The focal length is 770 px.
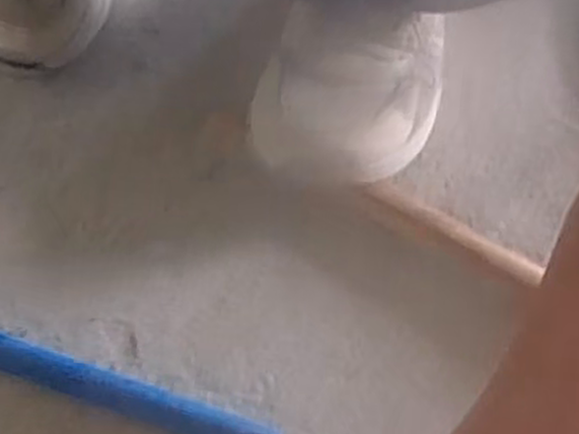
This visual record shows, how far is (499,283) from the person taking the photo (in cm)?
46.7

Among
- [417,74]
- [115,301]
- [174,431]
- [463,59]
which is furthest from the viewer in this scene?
[463,59]

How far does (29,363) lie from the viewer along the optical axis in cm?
42.1

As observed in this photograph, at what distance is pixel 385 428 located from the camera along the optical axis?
421 mm

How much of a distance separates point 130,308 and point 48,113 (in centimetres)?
17.5

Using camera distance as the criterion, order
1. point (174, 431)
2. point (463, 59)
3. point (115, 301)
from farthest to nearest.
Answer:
1. point (463, 59)
2. point (115, 301)
3. point (174, 431)

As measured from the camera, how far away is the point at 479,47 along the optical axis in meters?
0.577

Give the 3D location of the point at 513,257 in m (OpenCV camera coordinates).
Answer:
(0.127, 0.024, 0.478)

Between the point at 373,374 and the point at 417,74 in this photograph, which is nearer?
the point at 373,374

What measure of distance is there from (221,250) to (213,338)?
59 millimetres

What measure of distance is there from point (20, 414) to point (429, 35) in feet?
1.118

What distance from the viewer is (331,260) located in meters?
0.474

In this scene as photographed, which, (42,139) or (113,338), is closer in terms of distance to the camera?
(113,338)

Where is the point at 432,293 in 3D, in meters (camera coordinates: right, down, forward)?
(0.080, 0.044, 0.466)

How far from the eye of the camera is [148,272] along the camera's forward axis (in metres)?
0.462

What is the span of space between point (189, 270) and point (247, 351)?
0.203 ft

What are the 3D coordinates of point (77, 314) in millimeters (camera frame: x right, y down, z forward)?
(-126, 58, 444)

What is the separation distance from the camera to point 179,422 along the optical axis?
410 mm

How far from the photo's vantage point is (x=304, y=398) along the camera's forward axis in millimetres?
426

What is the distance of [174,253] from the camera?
0.471m

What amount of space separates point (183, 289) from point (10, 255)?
112 millimetres

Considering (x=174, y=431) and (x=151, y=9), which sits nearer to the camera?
(x=174, y=431)

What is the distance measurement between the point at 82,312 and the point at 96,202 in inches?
3.26
